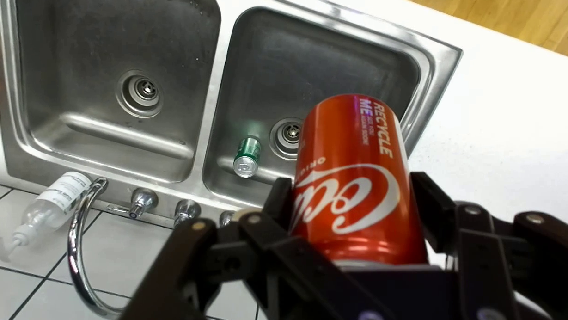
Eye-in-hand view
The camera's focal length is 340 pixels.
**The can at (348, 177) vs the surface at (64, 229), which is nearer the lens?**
the can at (348, 177)

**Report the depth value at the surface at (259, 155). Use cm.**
85 cm

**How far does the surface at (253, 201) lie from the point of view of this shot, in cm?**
80 cm

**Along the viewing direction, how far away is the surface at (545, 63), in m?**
0.59 m

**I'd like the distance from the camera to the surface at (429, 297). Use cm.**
8 cm

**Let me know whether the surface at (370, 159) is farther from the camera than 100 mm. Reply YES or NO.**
YES

